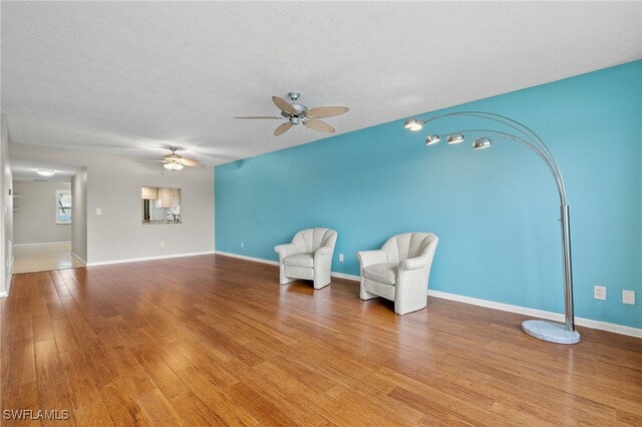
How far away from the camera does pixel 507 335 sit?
107 inches

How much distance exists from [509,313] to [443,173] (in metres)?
1.84

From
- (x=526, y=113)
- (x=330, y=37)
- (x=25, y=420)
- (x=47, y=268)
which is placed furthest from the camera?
(x=47, y=268)

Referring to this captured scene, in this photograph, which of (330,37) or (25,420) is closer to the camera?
(25,420)

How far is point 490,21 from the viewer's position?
2.13m

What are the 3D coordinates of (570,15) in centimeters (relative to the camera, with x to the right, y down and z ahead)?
(180, -143, 208)

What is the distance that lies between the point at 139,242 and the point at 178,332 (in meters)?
5.25

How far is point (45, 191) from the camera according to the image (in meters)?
10.3

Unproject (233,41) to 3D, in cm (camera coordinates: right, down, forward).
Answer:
(-71, -139, 232)

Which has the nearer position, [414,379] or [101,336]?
[414,379]

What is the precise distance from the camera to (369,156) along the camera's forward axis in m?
4.69

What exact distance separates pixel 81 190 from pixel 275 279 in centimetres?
547

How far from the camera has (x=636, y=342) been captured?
2.54 m

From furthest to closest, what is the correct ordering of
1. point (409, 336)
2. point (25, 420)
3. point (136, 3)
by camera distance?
point (409, 336) > point (136, 3) > point (25, 420)

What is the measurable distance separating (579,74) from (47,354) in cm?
556

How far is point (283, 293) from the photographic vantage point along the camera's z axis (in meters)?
4.21

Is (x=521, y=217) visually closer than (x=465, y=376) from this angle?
No

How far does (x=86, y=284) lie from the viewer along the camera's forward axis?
4.77 m

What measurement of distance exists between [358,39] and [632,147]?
2740mm

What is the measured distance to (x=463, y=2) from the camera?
1937 mm

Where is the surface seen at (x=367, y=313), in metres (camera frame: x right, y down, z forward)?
(0.54, 1.16, 3.35)

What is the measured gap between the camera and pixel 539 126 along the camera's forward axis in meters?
3.17

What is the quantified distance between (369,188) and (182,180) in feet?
18.1
